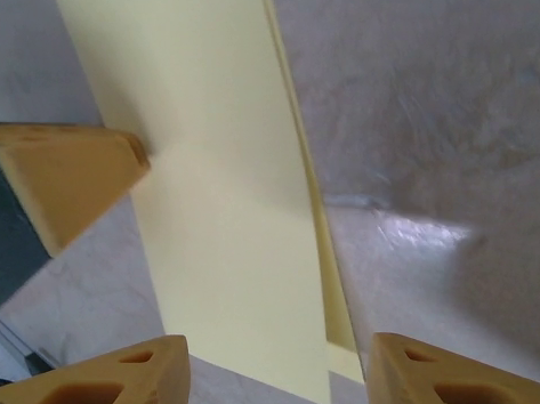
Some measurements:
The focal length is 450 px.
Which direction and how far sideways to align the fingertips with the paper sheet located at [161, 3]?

left: 35 mm

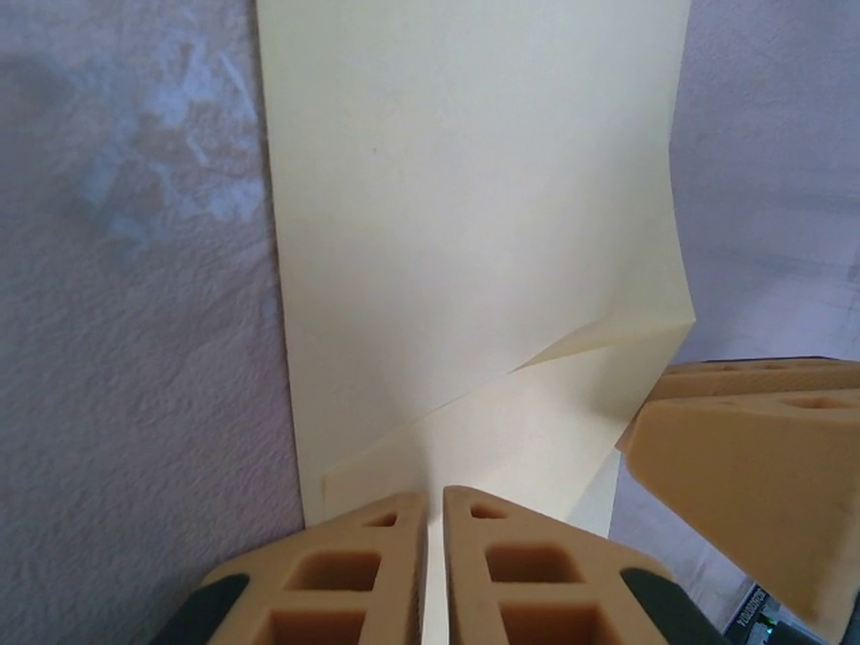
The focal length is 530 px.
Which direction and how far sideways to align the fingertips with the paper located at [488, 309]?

right: 10 mm

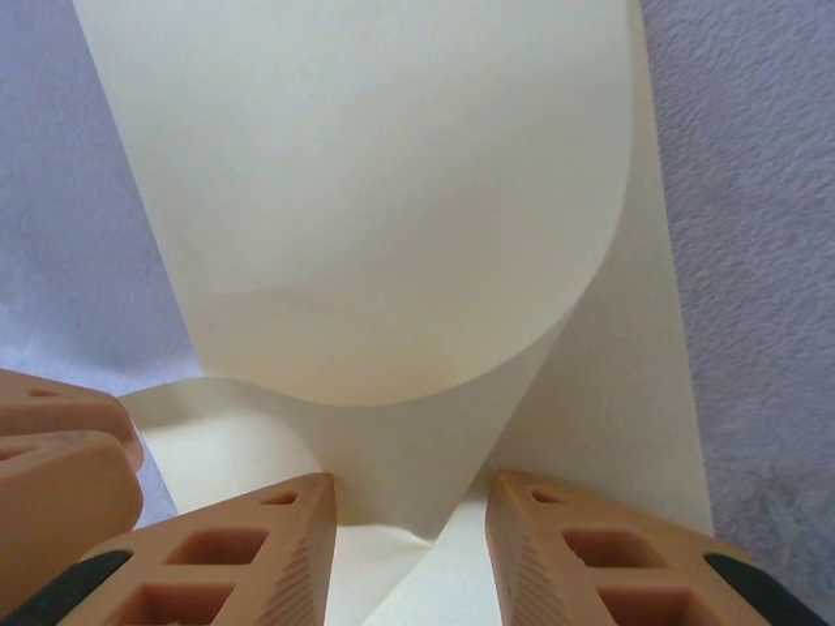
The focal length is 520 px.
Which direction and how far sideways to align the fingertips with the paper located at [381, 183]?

left: 6 mm

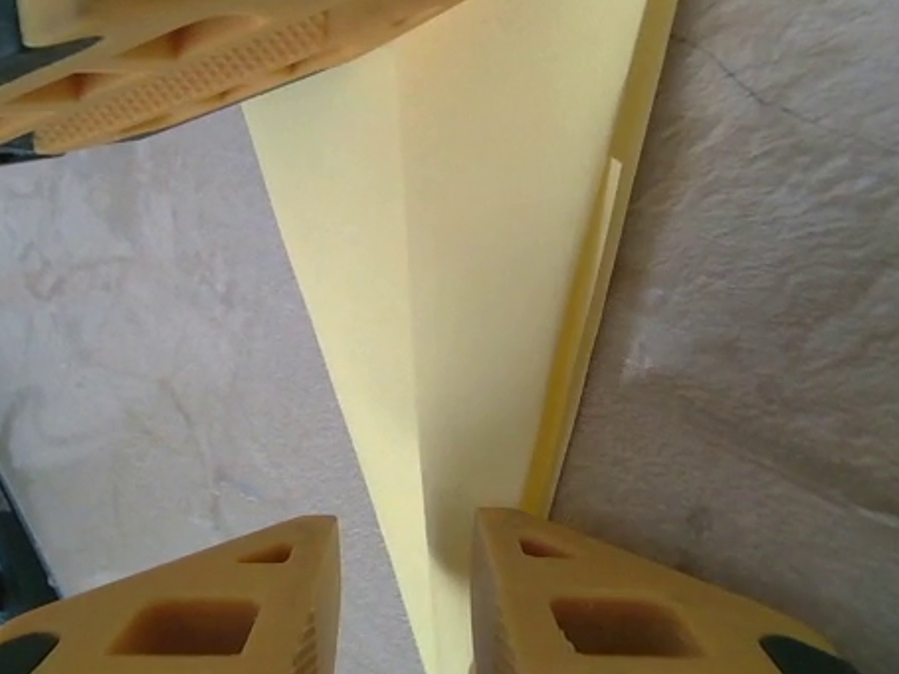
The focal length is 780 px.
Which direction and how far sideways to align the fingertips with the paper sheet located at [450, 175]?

right: 5 mm

